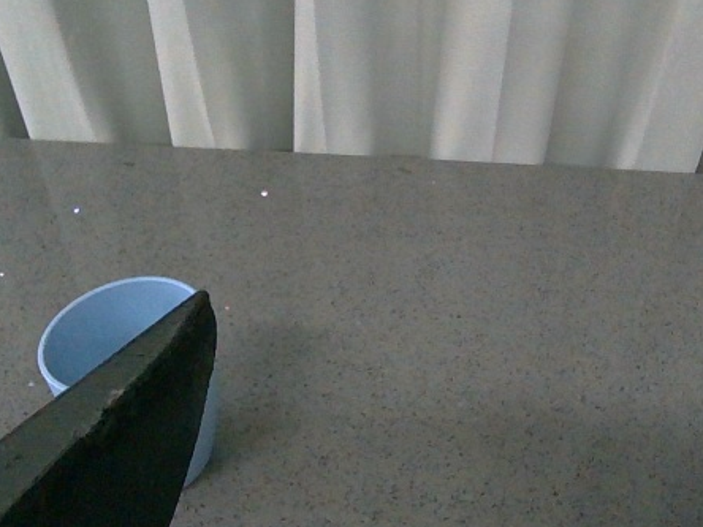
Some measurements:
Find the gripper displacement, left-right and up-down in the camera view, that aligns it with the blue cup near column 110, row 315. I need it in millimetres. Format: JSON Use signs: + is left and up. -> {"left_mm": 174, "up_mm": -164}
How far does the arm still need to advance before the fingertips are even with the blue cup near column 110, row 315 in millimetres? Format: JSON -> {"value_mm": 182}
